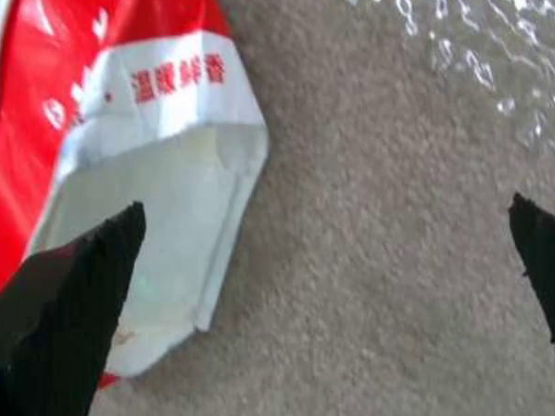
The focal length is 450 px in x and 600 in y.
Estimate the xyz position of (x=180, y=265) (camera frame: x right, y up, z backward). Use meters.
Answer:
(-0.038, -0.017, -0.181)

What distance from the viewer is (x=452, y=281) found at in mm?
178

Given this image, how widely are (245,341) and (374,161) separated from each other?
0.273ft

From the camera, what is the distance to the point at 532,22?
0.156 metres

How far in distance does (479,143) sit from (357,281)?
0.062 metres

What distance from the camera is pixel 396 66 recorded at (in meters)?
0.168

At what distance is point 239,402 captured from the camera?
0.209 metres

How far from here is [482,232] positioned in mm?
172

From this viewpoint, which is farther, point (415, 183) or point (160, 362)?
point (160, 362)

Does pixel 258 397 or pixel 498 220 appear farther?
pixel 258 397

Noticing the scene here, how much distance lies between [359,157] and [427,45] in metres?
0.039

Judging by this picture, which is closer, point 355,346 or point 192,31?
point 192,31

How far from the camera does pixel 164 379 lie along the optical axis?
0.216 m

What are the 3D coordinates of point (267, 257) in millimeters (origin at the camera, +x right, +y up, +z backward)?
(-4, -16, -193)

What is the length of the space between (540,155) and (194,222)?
0.131 meters

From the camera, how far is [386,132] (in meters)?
0.173

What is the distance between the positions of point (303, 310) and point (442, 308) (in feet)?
0.189

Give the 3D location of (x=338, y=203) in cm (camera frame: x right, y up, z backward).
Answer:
(2.5, 0.1, -18.3)

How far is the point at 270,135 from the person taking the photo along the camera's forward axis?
0.184 metres

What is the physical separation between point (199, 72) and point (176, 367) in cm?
11.2

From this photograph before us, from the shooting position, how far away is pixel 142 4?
145 millimetres
